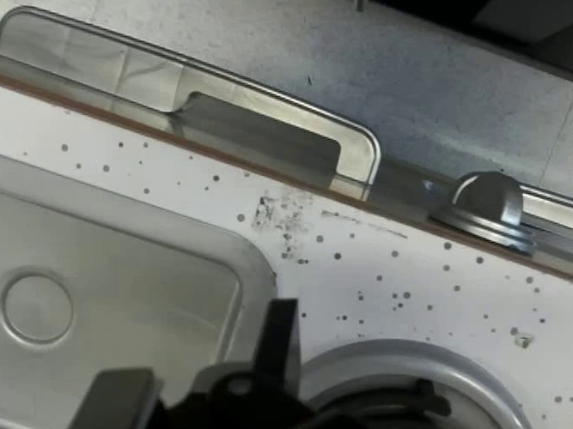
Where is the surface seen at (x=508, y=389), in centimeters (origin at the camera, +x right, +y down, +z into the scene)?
(9.5, 7.5, 25.7)

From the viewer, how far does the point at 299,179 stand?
0.27 meters

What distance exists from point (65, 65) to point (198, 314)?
157 mm

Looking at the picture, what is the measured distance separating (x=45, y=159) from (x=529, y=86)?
648 mm

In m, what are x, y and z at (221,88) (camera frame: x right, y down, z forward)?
(-0.036, -0.072, 0.373)

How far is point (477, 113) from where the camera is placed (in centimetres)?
77.6

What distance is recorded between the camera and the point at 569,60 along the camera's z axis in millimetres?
747

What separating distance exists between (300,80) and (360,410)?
1.982 ft

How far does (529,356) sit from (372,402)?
70 millimetres

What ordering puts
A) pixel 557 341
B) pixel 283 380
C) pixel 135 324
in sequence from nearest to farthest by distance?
pixel 283 380 → pixel 557 341 → pixel 135 324

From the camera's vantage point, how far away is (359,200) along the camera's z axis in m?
0.27

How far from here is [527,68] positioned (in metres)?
0.76

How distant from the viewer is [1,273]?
36.1cm

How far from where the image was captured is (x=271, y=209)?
0.856ft

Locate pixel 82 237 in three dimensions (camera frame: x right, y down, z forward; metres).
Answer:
(-0.106, 0.013, 0.349)

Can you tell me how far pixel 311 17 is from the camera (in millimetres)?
792

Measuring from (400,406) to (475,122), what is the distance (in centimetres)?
59.6

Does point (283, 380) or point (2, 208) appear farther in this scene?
point (2, 208)

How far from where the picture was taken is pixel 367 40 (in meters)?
0.79

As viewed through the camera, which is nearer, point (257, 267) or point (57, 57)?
point (257, 267)

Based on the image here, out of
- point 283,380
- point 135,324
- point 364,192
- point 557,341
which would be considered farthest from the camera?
point 135,324

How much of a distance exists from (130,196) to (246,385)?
0.17 metres

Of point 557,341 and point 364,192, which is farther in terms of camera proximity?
point 364,192
